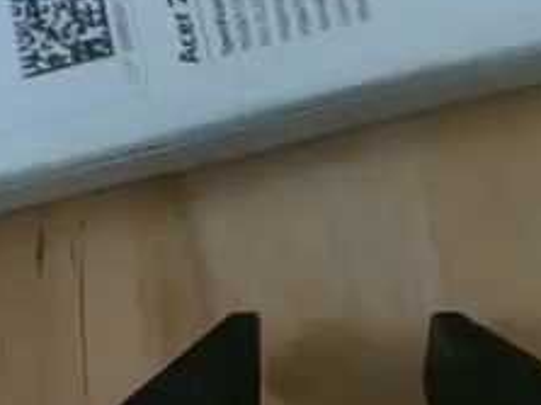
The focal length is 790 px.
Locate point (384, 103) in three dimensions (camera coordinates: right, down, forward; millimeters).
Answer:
(15, -13, 105)

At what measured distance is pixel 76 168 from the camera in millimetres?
103

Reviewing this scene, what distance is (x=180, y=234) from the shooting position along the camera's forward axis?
0.380 ft

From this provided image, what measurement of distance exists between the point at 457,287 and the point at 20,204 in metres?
0.063

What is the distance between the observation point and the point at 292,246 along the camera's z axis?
0.113 m

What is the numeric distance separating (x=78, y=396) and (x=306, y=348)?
0.111 ft

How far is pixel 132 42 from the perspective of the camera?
0.104m

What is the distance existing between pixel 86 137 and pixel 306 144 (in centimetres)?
3.2

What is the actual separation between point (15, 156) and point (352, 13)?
47 mm

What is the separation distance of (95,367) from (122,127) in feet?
0.119

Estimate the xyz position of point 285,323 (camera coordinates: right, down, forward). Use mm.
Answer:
(2, 17, 112)

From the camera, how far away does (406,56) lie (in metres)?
0.100

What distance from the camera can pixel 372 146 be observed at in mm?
115

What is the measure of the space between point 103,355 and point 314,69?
5.1 cm

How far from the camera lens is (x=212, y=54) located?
0.336 ft

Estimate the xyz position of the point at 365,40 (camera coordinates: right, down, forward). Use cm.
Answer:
(1.2, -2.1, 10.1)

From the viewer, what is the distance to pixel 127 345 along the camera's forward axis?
0.114 m

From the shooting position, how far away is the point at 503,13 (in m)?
0.099
